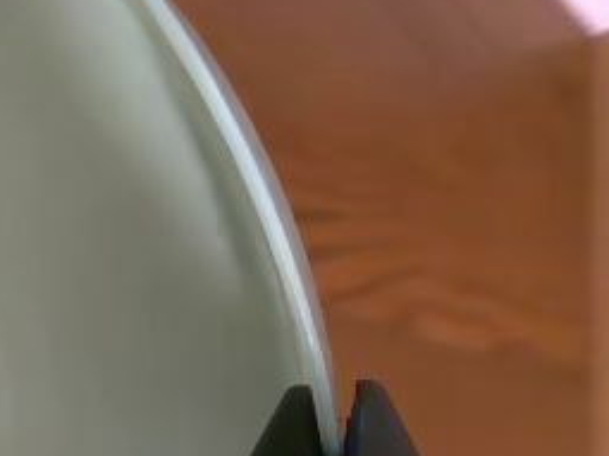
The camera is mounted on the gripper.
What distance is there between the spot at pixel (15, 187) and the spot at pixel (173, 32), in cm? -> approx. 3.5 centimeters
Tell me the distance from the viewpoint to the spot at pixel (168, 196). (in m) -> approx. 0.109 meters
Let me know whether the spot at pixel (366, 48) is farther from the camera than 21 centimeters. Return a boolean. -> true
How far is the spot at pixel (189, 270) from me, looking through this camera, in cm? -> approx. 11.1 centimeters
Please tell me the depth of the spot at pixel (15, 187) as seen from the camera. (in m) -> approx. 0.116 meters
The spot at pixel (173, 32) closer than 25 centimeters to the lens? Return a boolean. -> true
